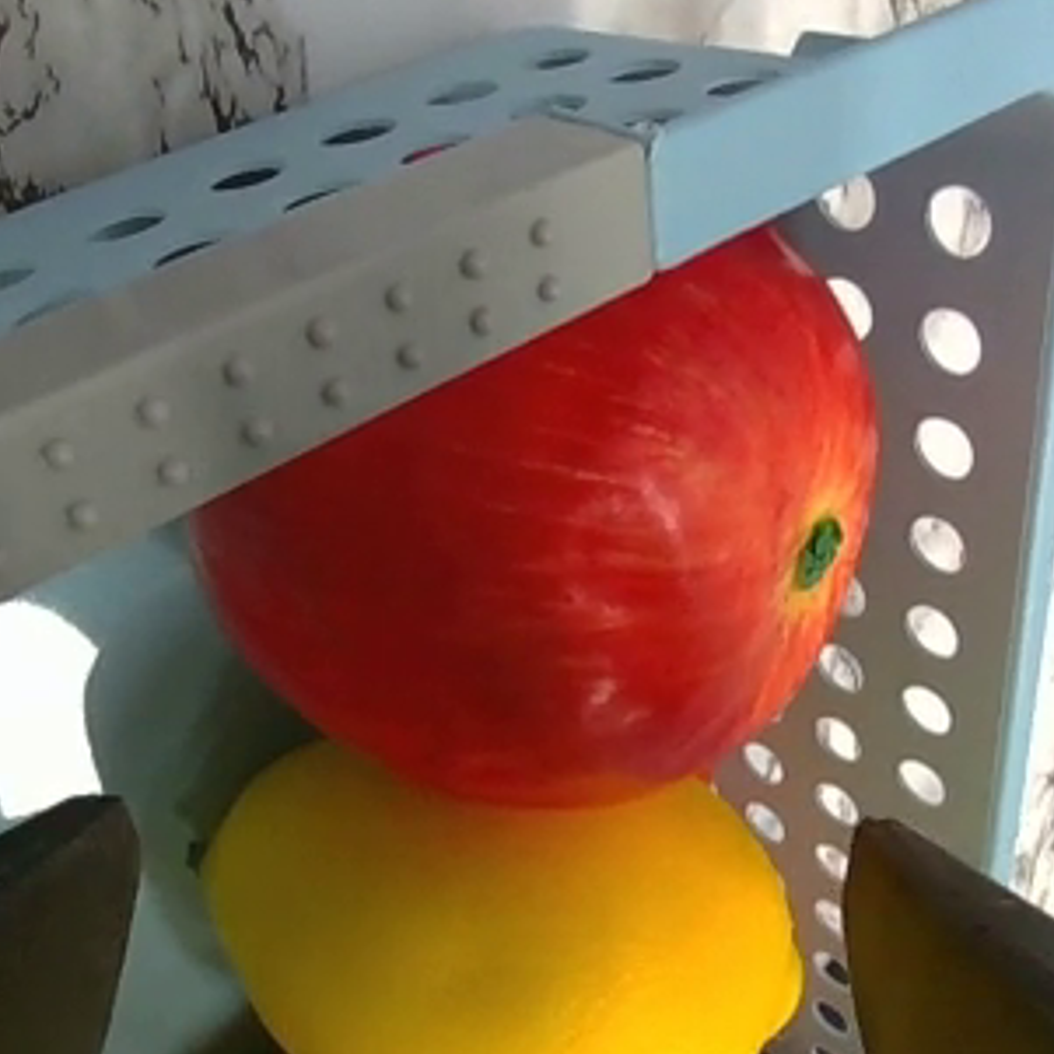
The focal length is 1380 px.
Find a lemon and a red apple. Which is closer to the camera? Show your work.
Lemon: at (505, 978), depth: about 17.7 cm
Red apple: at (537, 530), depth: about 12.7 cm
Compare the depths: 12.7 < 17.7
Closer: red apple
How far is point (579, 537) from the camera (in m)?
0.128
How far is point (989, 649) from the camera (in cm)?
16.9
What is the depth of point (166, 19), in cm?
15.7
